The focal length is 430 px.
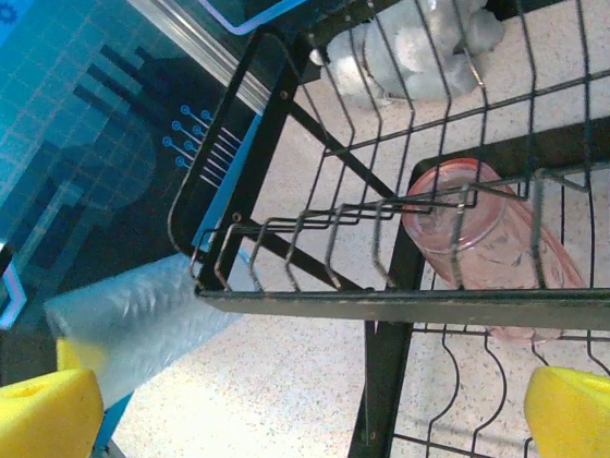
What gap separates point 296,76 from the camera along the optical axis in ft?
0.96

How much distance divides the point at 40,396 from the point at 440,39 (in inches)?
19.63

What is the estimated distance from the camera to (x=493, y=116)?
47.1cm

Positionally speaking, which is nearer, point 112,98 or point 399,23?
point 399,23

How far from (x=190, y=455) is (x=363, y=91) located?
528 mm

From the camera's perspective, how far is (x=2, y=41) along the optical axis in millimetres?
624

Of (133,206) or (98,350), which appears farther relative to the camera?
(133,206)

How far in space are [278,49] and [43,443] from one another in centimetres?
78.1

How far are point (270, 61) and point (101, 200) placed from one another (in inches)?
15.63

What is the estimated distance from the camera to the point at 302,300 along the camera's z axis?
0.17 meters

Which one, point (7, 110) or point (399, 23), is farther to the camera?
point (7, 110)

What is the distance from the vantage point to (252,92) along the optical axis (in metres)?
0.88

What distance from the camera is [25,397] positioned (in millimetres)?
76

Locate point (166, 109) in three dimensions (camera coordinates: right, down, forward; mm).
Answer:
(-258, -222, 792)

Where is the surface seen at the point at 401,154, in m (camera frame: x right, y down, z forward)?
(0.123, -0.095, 0.543)

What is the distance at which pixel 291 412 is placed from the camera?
46.0cm

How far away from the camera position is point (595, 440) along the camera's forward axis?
7.2 cm

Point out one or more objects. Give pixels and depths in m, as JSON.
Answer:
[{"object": "pink tumbler", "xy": [495, 252], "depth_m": 0.244}]
